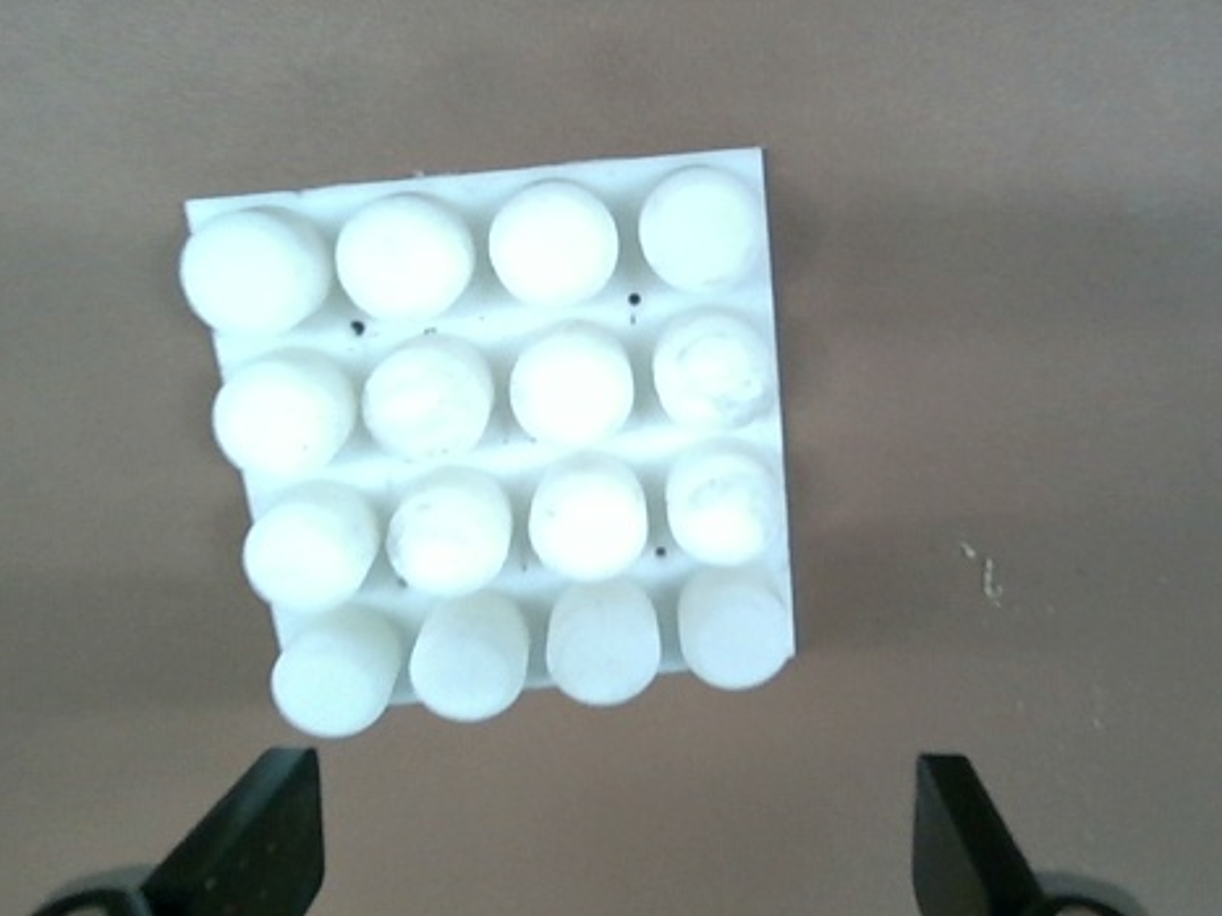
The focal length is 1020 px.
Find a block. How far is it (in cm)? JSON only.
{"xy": [498, 406], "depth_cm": 23.8}
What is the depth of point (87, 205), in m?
0.222
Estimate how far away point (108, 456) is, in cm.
23.6
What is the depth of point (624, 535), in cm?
23.4
